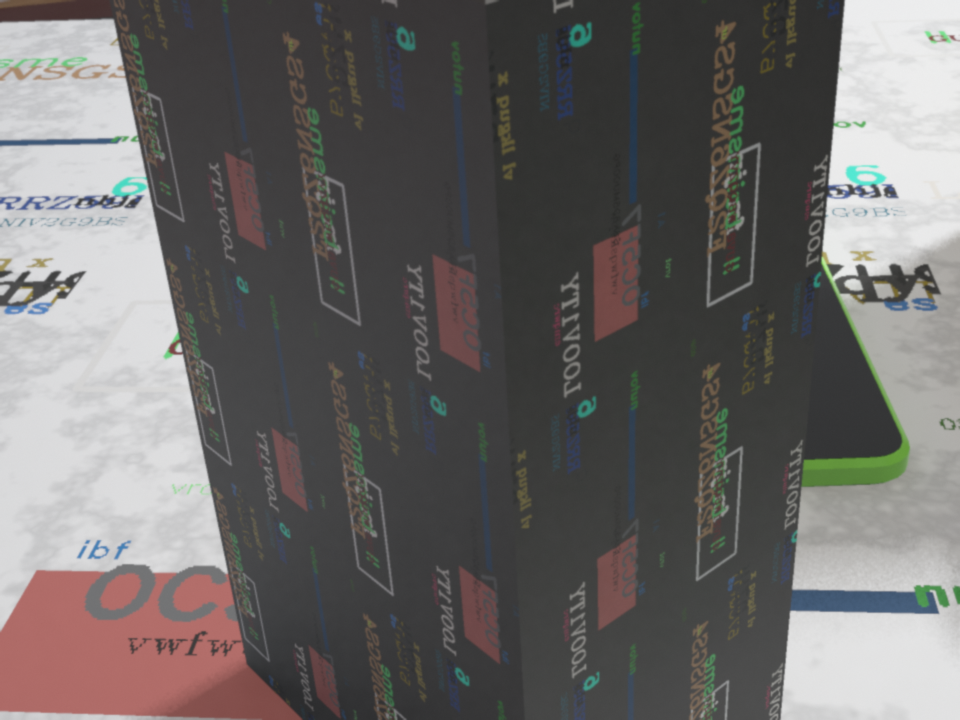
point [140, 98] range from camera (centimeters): 21.1
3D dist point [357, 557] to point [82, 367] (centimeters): 21.1
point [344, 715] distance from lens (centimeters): 24.6
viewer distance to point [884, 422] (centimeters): 33.2
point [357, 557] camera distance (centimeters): 21.3
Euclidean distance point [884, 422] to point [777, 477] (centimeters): 13.2
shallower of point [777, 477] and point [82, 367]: point [777, 477]
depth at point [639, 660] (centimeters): 20.4
